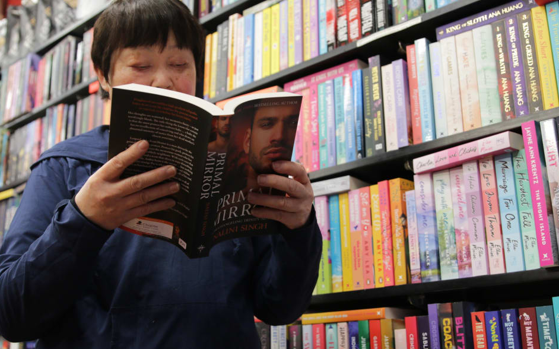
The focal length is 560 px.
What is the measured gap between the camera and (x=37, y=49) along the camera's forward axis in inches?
108

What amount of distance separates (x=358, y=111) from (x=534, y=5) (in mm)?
482

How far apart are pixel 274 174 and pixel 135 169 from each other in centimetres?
20

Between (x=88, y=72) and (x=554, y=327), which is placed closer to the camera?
(x=554, y=327)

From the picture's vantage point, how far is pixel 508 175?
1.20 meters

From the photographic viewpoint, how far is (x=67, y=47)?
2554 millimetres

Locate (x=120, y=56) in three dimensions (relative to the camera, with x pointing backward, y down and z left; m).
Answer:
(-1.05, -0.22, 0.30)

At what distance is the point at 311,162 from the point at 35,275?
94 cm

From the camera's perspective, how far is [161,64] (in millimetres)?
1040

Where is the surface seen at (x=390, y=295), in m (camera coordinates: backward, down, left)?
(-1.34, 0.29, -0.26)

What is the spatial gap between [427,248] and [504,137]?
0.99 feet

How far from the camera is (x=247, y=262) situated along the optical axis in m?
1.00

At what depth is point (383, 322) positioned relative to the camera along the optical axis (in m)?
1.32

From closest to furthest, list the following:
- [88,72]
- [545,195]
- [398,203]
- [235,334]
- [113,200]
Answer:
[113,200]
[235,334]
[545,195]
[398,203]
[88,72]

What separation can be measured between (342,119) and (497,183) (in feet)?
1.54

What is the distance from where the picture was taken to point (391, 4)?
60.3 inches

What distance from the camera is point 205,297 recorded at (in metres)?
0.91

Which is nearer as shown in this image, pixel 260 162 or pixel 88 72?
pixel 260 162

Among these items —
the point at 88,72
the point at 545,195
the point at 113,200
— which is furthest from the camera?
the point at 88,72

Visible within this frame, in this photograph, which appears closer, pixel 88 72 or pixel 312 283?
pixel 312 283

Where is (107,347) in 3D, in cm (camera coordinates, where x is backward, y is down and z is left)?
(-84, 26, 26)

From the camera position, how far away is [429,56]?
4.64 ft

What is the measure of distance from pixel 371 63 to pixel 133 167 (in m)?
0.92
